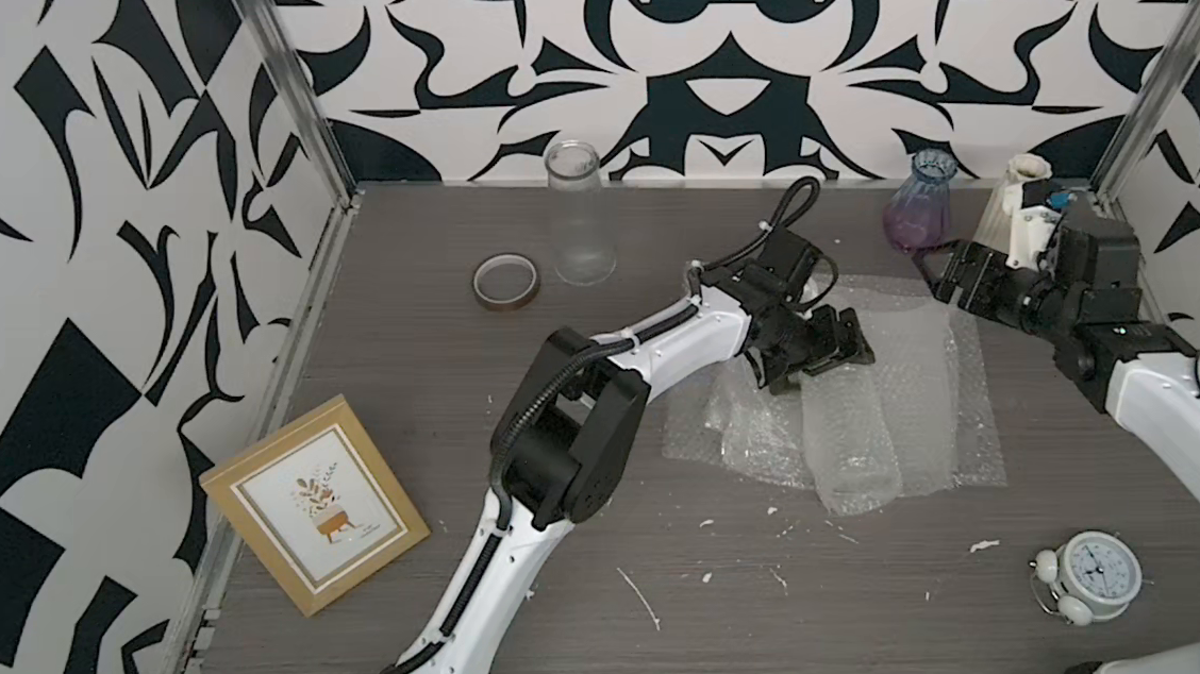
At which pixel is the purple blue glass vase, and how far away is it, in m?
(922, 204), 1.073 m
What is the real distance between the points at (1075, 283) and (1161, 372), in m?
0.120
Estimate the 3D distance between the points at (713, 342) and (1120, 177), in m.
0.842
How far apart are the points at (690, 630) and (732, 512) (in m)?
0.135
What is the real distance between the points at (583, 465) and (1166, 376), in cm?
43.3
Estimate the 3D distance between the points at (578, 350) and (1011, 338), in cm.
57.6
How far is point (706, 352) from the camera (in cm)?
70.6
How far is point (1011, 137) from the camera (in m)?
1.210
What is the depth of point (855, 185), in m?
1.280
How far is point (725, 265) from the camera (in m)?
0.841
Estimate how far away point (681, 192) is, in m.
1.273
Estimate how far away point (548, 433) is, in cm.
61.6
